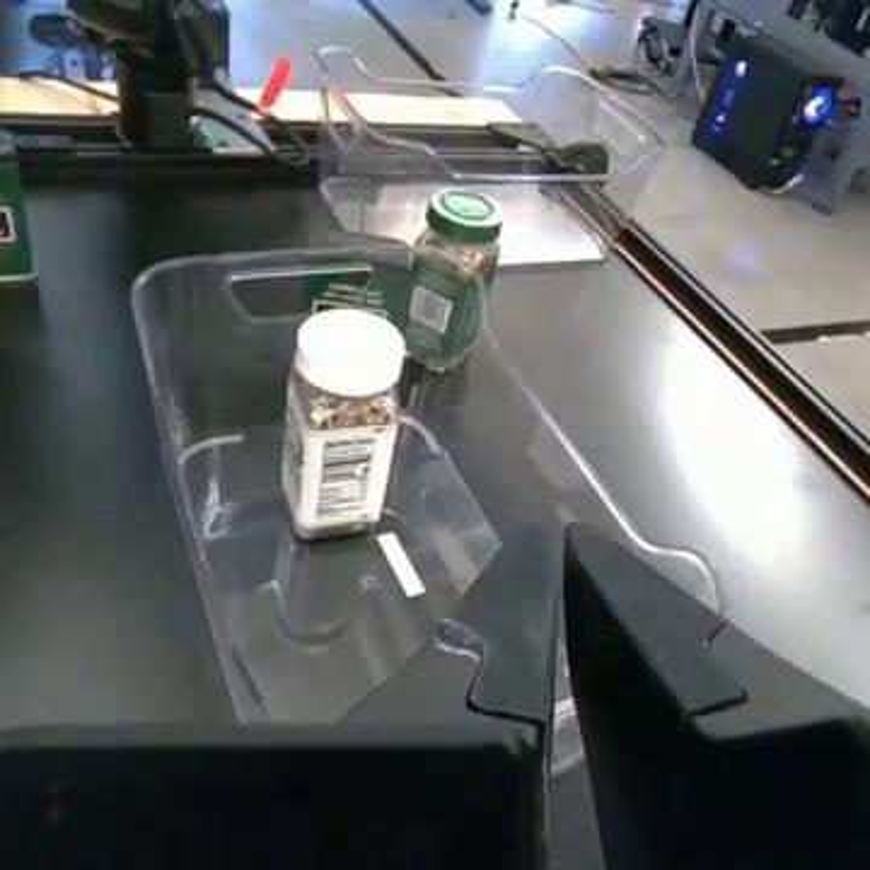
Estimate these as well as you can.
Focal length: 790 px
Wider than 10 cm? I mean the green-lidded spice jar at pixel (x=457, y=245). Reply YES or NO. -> NO
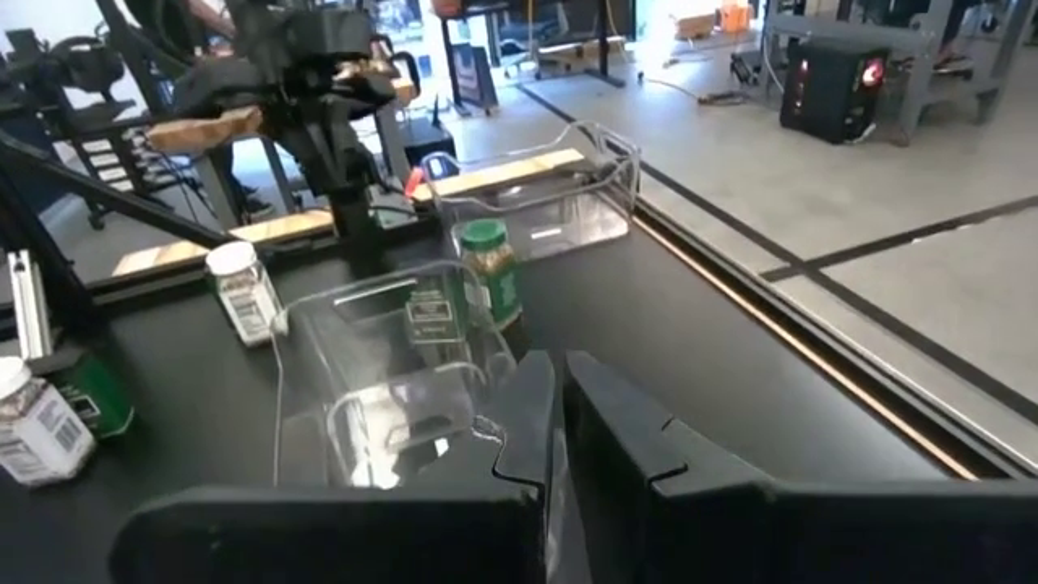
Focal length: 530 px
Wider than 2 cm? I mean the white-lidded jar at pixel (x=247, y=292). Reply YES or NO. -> YES
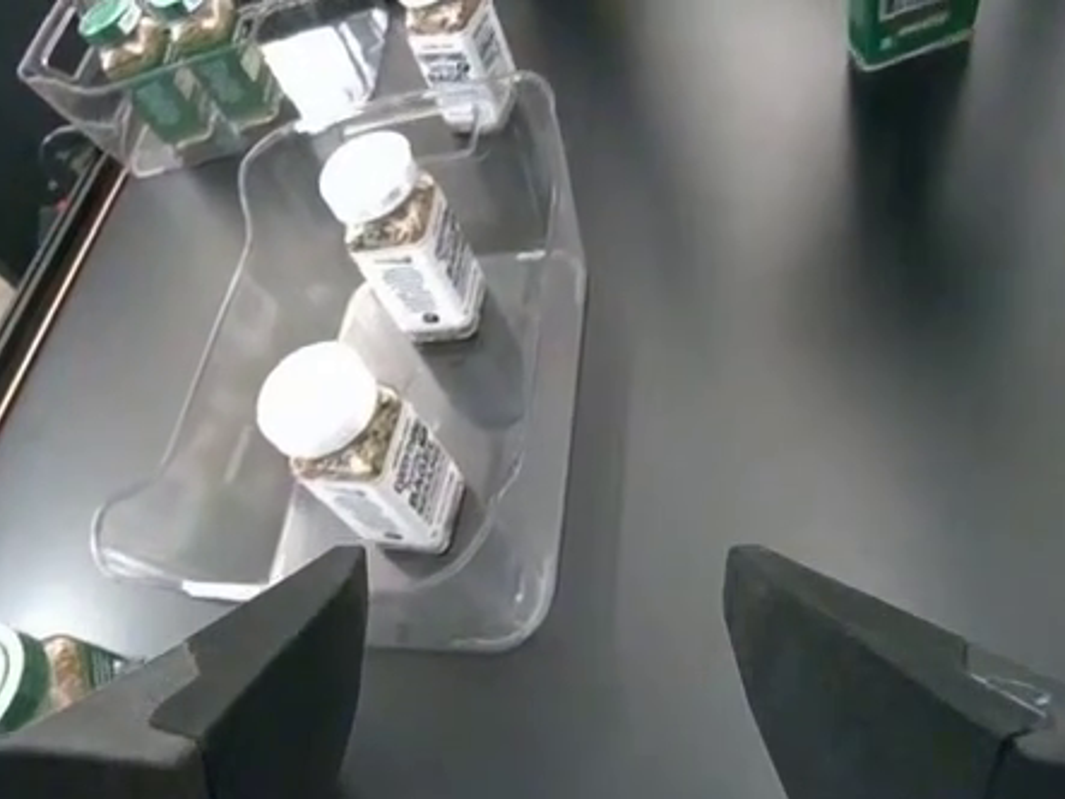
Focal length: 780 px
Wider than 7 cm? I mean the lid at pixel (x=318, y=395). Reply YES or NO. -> NO
